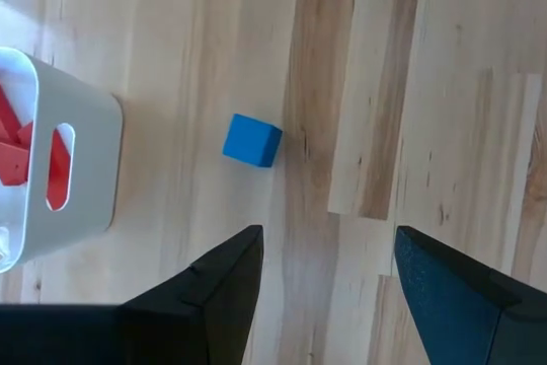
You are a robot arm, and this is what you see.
the small blue cube or the red bar block located at (2,156) nearest fingertips ... small blue cube
